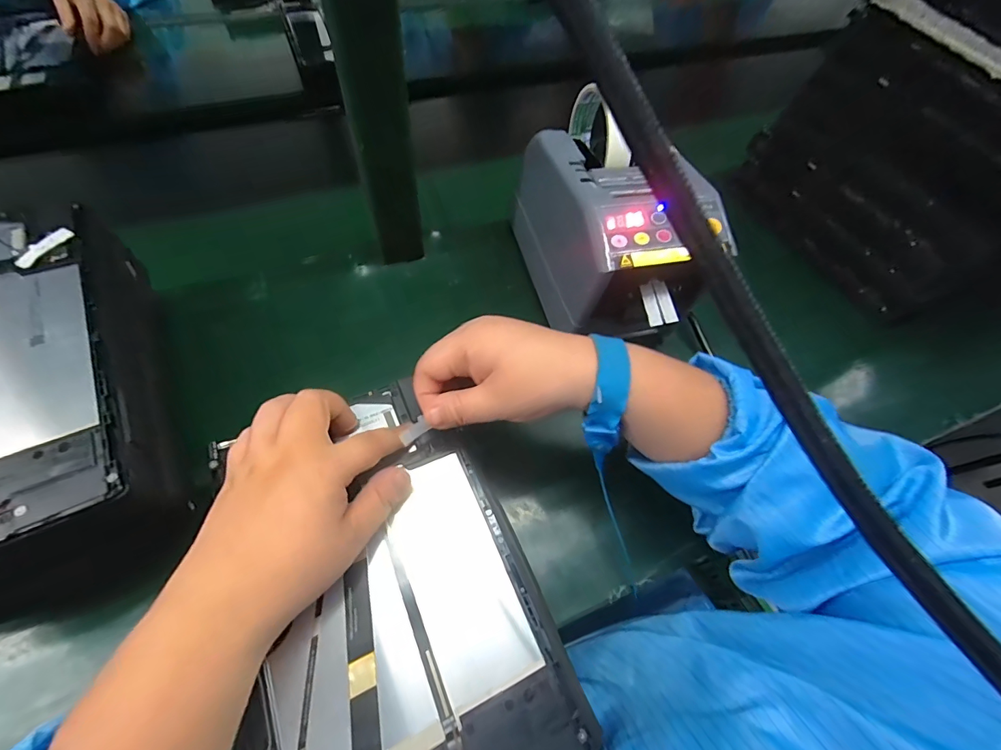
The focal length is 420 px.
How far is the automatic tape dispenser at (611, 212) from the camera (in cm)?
36.7
